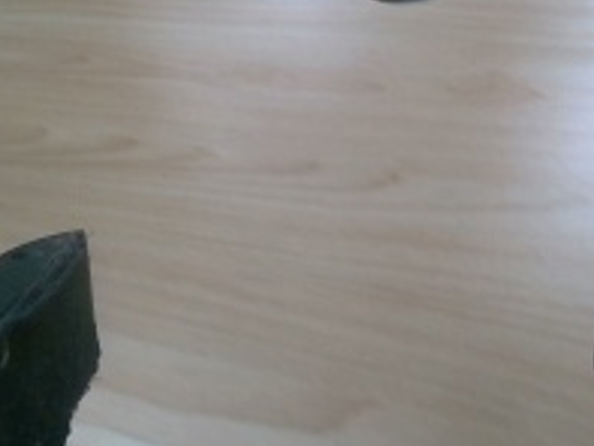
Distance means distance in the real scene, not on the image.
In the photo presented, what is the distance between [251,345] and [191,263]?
43 millimetres

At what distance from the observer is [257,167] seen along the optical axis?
26.5cm

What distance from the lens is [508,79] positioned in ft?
0.94

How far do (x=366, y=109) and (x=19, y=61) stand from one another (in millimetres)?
203

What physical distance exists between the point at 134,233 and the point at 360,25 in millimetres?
167

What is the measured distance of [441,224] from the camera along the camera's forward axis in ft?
0.75

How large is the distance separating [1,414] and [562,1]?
0.33 metres

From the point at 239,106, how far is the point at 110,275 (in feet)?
0.35

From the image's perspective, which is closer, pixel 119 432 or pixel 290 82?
pixel 119 432

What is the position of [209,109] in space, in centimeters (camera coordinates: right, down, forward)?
(-4.0, -5.2, 29.9)

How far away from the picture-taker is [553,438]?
16.9 cm

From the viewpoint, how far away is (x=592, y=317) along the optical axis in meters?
0.19

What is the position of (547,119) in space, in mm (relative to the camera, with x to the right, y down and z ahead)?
(100, -42, 263)

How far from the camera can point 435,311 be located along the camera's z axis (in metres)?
0.20

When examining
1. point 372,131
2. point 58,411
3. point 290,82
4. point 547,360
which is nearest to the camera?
point 58,411

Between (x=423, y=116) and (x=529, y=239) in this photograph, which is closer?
(x=529, y=239)

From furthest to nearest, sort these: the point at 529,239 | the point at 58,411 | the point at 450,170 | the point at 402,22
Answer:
1. the point at 402,22
2. the point at 450,170
3. the point at 529,239
4. the point at 58,411

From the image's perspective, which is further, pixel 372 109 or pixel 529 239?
pixel 372 109

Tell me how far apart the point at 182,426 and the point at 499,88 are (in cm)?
19.2

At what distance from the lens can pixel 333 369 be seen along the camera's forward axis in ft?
0.63

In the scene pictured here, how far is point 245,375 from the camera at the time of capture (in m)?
0.20

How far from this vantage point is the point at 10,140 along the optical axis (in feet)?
1.00

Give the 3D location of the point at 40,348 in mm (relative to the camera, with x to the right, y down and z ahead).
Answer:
(-31, 15, 78)
